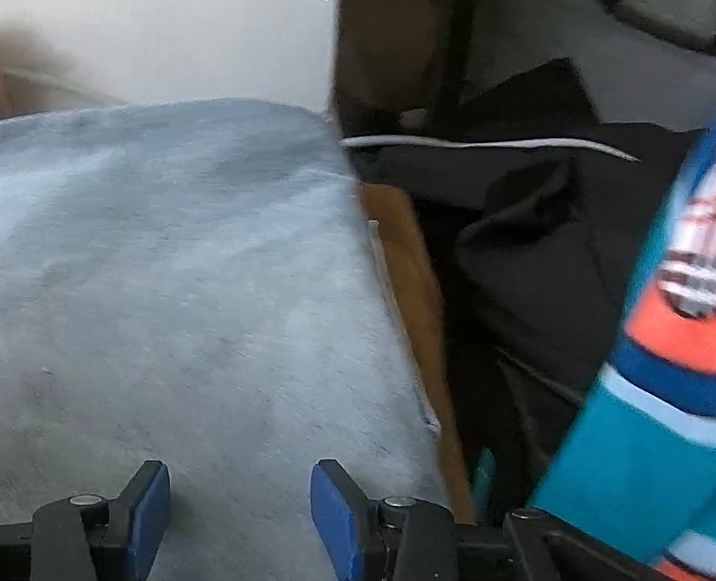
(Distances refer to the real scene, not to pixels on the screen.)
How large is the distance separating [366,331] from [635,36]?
0.411m

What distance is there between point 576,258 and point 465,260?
68mm

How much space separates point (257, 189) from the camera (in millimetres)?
255

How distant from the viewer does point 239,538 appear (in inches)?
5.84

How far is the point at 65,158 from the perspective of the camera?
23.9 centimetres

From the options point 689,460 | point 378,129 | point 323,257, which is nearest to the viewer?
point 689,460

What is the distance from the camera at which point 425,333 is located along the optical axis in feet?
0.877

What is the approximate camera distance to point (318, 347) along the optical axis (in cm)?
20.3

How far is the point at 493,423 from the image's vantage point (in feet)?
0.954

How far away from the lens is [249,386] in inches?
7.38

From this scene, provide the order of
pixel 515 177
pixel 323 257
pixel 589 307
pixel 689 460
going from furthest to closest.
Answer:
pixel 515 177
pixel 589 307
pixel 323 257
pixel 689 460

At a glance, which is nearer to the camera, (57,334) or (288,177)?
(57,334)

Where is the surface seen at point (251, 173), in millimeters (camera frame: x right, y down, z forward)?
(-47, -53, 260)

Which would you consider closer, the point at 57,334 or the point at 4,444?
the point at 4,444

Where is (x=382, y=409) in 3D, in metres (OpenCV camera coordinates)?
(0.008, 0.038, 0.188)

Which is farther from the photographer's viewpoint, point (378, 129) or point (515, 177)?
point (378, 129)

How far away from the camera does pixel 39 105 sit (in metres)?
0.324

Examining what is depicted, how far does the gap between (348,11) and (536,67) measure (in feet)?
0.605

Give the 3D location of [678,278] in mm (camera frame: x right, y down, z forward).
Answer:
(96, -5, 157)

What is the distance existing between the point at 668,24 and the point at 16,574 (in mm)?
563

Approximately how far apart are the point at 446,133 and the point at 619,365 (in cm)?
34.1

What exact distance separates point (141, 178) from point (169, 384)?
0.346 feet

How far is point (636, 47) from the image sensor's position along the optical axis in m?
0.444
